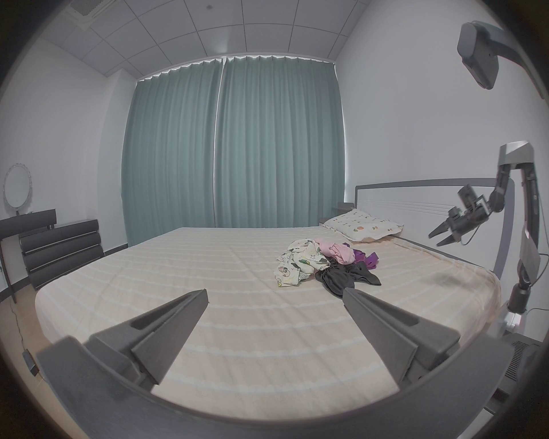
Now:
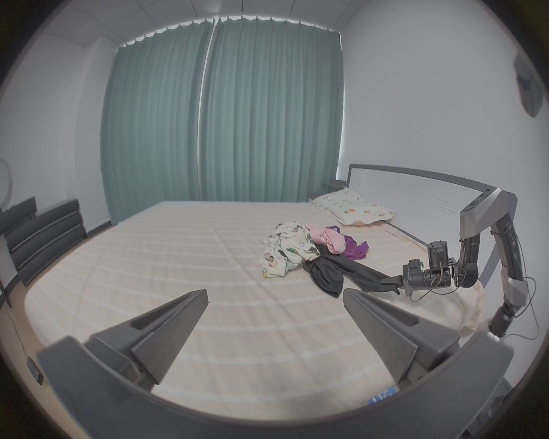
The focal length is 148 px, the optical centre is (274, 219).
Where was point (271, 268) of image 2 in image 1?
[285, 278]
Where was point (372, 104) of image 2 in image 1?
[369, 128]
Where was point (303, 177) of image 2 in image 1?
[312, 203]
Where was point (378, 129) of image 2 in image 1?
[377, 150]
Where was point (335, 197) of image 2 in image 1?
[344, 219]
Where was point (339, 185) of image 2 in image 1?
[348, 207]
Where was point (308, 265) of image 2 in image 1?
[320, 275]
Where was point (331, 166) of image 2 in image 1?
[338, 190]
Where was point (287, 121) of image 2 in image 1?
[294, 152]
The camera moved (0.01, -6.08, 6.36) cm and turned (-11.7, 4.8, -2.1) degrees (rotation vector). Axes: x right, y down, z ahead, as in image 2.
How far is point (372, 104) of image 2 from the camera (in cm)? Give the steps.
Match in image 1: (369, 128)
Lens distortion: too large to triangulate
Depth by eye ≈ 101.9 cm
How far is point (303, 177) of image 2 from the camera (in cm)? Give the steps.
Match in image 1: (312, 203)
Lens distortion: small
With the camera's turn undone = (312, 203) rotated by (11.7, -4.8, 2.1) degrees = (301, 173)
Disparity in y = 173 - 177 = -4 px, too small to triangulate
Depth by eye ≈ 179.3 cm
